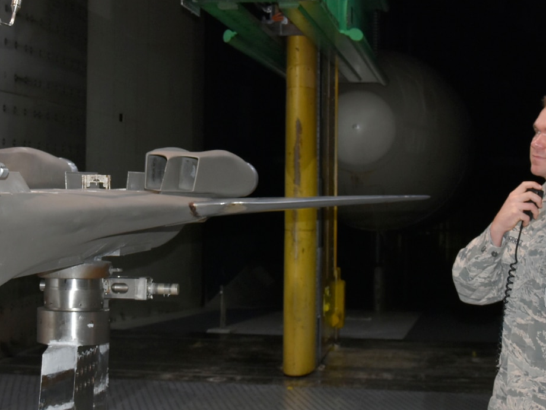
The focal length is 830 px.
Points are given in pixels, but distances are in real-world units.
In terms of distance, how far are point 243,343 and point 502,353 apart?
17.4 feet

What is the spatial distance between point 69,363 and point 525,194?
140 cm

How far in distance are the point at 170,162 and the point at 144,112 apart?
687cm

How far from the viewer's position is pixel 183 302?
10.1 m

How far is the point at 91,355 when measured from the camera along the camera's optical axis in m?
2.10

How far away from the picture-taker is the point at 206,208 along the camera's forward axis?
2.39 meters

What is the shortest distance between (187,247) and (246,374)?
155 inches

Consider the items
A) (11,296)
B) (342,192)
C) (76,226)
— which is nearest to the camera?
(76,226)

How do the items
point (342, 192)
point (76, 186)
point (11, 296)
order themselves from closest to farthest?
point (76, 186) < point (11, 296) < point (342, 192)

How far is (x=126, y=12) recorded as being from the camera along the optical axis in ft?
28.7

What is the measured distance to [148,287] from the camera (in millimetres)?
2224

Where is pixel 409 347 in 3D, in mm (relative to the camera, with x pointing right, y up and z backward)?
(1195, -1258, -7744)

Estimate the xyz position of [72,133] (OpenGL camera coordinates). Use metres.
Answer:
(-1.90, 0.67, -7.64)

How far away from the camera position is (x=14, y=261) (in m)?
1.62

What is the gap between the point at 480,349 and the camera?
25.4 feet

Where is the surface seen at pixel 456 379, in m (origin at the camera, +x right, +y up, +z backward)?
(1.32, -1.27, -6.42)

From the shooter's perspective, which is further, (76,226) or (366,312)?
(366,312)

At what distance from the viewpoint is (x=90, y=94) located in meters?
8.05

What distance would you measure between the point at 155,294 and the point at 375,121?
760 cm

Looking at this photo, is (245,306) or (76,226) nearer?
(76,226)

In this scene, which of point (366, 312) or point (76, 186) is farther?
point (366, 312)

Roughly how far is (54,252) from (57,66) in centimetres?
597

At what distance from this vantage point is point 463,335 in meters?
8.51
